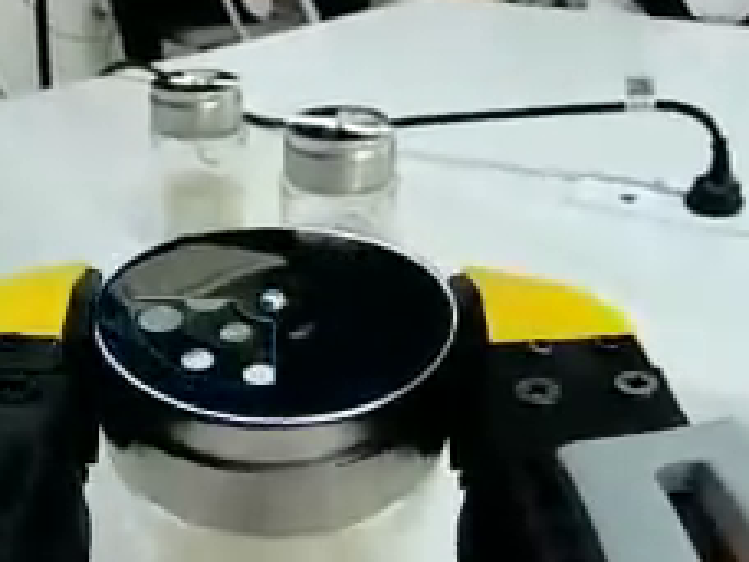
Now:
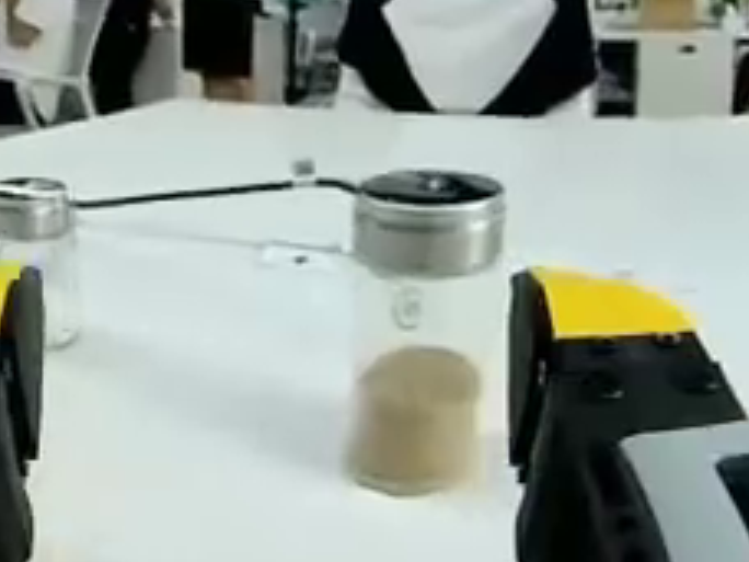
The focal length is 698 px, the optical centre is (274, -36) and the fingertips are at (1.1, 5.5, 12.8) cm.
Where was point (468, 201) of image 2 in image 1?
out of view
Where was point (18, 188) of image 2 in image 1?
[327, 122]
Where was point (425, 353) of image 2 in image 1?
out of view
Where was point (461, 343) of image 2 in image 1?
out of view
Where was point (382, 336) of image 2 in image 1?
out of view
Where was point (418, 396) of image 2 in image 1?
out of view
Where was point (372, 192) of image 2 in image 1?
out of view
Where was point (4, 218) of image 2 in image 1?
[306, 165]
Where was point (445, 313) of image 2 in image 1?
out of view
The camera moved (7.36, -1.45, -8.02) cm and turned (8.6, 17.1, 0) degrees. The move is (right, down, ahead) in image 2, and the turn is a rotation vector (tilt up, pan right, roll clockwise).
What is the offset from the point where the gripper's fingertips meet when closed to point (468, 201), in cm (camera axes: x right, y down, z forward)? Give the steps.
Same point in image 1: out of view, so can't triangulate
Estimated depth ≈ 21.4 cm
Right of the camera ≈ 6.4 cm
Down from the camera ≈ 7.8 cm
Offset = (right, down, depth) - fingertips = (6.4, 7.8, 21.4) - (1.1, 5.5, 12.8) = (5.3, 2.3, 8.6) cm
Would the fingertips close on that exact spot? no
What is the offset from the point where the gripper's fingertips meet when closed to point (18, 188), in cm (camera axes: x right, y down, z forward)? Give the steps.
Same point in image 1: (327, 122)
Lens distortion: too large to triangulate
Estimated depth ≈ 33.1 cm
Right of the camera ≈ -13.3 cm
Down from the camera ≈ 11.6 cm
Offset = (right, down, depth) - fingertips = (-13.3, 11.6, 33.1) - (1.1, 5.5, 12.8) = (-14.4, 6.1, 20.3) cm
Would the fingertips close on that exact spot? no
